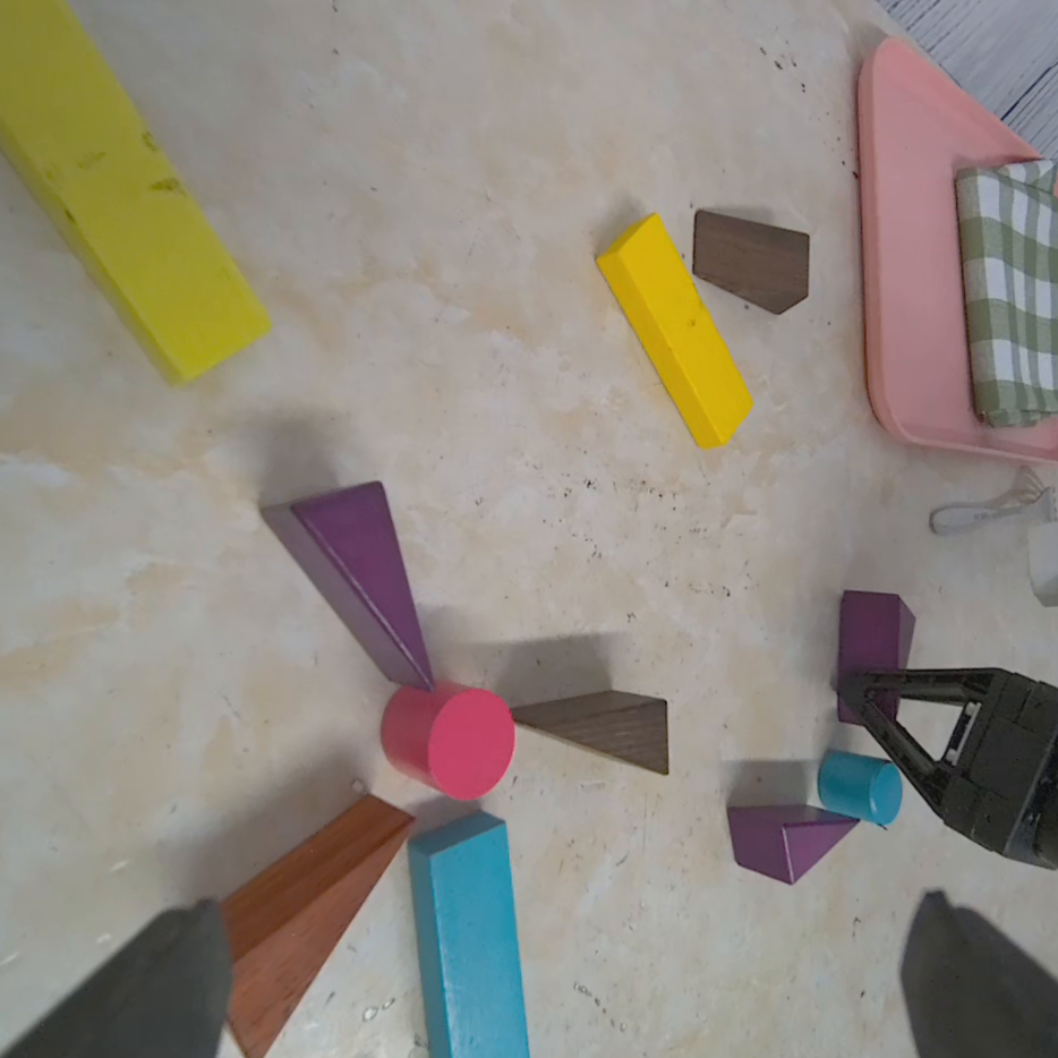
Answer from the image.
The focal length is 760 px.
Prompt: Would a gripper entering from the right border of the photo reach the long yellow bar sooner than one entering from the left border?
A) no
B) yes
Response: A

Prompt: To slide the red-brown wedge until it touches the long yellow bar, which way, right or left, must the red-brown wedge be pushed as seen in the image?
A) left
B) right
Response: A

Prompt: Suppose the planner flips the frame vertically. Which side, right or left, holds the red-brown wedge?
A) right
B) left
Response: B

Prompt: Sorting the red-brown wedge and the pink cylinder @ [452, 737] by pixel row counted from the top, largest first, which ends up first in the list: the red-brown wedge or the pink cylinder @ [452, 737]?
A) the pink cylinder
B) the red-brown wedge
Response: B

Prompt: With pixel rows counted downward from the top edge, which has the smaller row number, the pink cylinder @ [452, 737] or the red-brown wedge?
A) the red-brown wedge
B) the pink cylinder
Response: B

